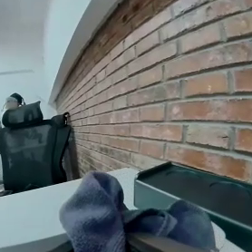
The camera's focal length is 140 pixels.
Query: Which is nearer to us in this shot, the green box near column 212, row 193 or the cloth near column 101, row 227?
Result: the cloth
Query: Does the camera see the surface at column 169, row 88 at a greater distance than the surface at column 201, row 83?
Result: yes
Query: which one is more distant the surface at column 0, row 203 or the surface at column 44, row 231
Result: the surface at column 0, row 203
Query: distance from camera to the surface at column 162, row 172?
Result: 32.1 centimetres
